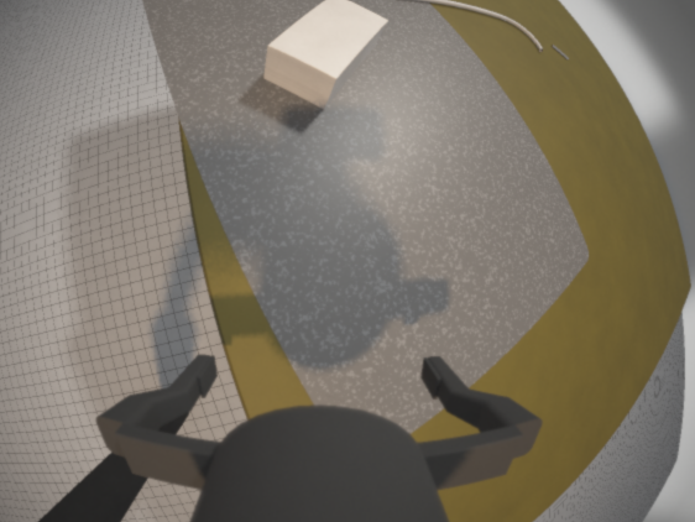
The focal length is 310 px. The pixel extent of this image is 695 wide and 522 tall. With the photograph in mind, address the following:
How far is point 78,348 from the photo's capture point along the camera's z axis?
787mm

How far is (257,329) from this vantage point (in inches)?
6.08

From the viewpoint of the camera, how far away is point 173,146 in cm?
102.5

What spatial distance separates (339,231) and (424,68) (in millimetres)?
174

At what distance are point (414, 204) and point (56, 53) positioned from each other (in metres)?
2.04

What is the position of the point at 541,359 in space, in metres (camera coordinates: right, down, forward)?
(0.154, 0.078, 0.209)

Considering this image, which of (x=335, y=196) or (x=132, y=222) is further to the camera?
(x=132, y=222)

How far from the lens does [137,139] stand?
38.72 inches

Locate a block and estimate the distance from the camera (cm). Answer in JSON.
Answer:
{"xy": [323, 50], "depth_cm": 16.4}

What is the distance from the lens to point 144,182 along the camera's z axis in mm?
968

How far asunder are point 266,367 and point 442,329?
10.6 cm

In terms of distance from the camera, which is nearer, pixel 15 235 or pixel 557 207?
pixel 557 207

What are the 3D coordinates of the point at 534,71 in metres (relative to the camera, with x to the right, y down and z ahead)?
(0.244, -0.239, 0.301)

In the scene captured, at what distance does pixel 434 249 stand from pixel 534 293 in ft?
0.33

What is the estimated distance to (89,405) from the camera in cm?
75.9

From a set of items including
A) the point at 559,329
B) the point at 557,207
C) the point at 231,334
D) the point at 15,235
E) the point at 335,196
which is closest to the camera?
the point at 231,334

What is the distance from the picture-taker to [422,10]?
0.26 metres

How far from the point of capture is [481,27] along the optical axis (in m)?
0.29
